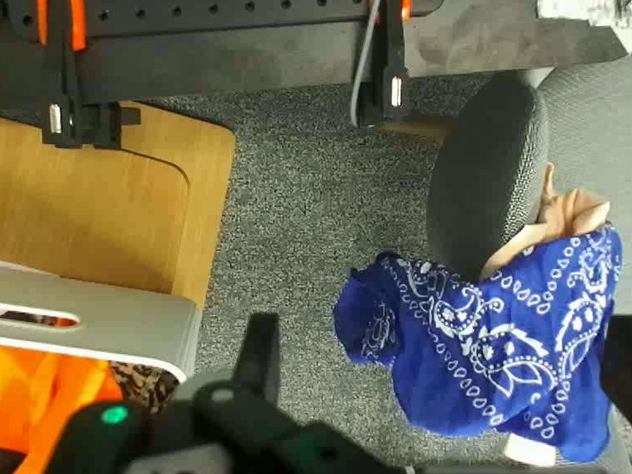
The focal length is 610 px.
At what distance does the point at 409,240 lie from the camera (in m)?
1.31

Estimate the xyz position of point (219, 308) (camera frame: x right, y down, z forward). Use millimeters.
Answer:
(-212, 157, 1338)

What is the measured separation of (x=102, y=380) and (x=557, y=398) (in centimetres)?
34.9

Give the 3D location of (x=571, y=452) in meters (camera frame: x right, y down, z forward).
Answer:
(0.186, 0.157, 0.435)

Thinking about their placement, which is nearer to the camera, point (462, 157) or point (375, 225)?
point (462, 157)

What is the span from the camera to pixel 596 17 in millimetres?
449

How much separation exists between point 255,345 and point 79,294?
43.8cm

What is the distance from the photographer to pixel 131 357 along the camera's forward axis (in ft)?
1.37

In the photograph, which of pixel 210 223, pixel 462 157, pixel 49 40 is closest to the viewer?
pixel 49 40

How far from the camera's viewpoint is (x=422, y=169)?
1.28 meters

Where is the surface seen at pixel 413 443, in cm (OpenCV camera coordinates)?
(23.1, 49.3, 142.8)

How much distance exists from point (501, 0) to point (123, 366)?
1.344ft

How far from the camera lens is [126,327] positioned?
1.547 ft

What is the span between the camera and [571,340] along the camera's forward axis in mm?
433

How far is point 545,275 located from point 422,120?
0.54 m

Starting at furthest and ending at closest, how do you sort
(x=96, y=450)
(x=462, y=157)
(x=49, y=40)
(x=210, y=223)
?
(x=210, y=223) → (x=462, y=157) → (x=49, y=40) → (x=96, y=450)

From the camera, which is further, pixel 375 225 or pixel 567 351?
pixel 375 225

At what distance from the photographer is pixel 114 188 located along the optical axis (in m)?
0.56

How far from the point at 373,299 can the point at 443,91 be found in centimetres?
78.5

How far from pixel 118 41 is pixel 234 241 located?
2.875ft

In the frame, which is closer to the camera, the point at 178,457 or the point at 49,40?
the point at 178,457

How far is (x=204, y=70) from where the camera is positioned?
0.45 m

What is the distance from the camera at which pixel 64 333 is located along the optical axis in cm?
43.9
